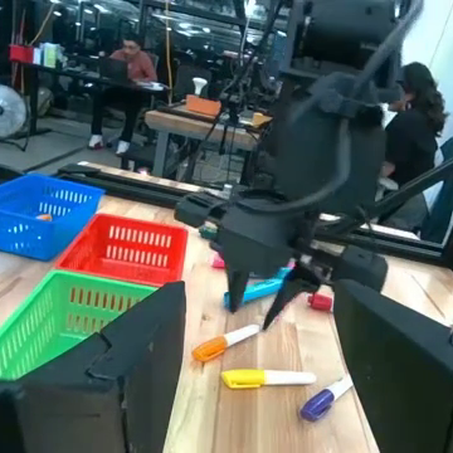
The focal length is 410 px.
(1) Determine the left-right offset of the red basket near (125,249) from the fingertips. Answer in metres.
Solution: Left: 0.138 m.
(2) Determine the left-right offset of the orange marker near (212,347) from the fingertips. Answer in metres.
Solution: Left: 0.025 m.
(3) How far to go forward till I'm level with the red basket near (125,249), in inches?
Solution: 14.7 in.
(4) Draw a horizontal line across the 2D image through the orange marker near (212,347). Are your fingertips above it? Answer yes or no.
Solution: Yes.
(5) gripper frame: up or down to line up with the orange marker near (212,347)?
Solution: Down.
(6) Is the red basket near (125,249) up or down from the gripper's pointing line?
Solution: Down.
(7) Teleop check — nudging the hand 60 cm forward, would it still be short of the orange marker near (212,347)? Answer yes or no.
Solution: No.
